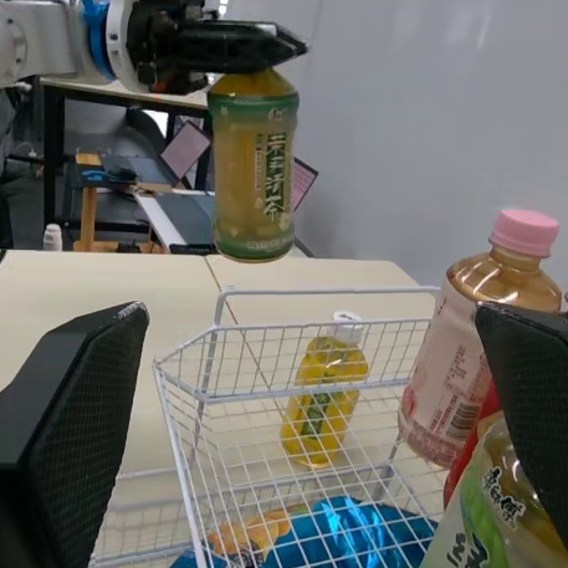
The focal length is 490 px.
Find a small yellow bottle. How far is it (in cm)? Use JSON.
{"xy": [317, 418], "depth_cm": 45.2}
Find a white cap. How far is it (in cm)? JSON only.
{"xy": [347, 334], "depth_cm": 43.5}
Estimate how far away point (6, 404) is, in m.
0.062
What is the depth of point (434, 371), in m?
0.271
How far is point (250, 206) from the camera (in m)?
0.319
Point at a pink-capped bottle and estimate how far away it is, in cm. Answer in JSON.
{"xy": [444, 394], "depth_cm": 26.7}
